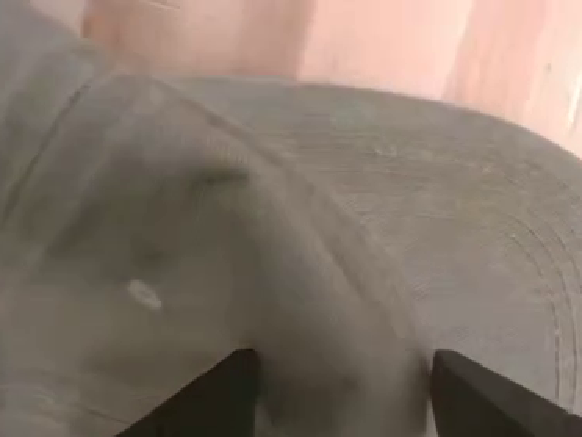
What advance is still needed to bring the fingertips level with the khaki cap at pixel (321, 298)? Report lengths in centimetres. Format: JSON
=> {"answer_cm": 1.7}
